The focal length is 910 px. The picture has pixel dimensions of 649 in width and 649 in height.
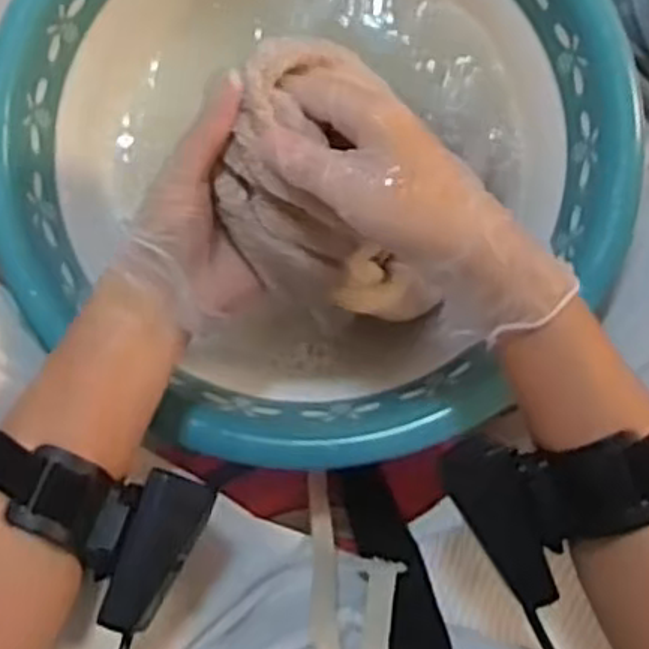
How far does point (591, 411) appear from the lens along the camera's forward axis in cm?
39.3

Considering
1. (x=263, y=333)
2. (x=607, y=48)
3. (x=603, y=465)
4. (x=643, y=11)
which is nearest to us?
(x=603, y=465)

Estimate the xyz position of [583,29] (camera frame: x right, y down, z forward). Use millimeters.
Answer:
(154, -174, 520)

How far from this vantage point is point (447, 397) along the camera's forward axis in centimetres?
51.9

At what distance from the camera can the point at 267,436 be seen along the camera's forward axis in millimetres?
501

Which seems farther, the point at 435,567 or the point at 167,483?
the point at 435,567

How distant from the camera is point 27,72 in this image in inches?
20.36

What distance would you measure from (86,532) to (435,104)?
0.348 metres

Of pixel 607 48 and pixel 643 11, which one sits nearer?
pixel 607 48

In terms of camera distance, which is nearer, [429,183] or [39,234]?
[429,183]

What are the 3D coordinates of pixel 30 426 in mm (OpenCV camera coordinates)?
(-133, 44, 425)

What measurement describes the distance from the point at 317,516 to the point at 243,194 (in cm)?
23.3

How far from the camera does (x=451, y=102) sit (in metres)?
0.605

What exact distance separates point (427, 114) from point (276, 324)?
0.175 meters

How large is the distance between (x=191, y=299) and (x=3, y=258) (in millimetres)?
128

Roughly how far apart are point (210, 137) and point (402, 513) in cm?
27.2

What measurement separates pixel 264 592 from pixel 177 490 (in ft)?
0.386

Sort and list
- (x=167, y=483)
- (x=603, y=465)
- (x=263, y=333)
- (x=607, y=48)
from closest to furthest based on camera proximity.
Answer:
1. (x=603, y=465)
2. (x=167, y=483)
3. (x=607, y=48)
4. (x=263, y=333)

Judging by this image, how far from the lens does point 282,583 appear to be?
52.9 centimetres

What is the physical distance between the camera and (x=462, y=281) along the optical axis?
39.2cm

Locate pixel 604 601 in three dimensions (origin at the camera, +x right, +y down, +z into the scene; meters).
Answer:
(0.116, 0.112, 0.404)

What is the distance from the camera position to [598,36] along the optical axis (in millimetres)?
516

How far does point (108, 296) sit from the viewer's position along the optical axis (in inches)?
17.32
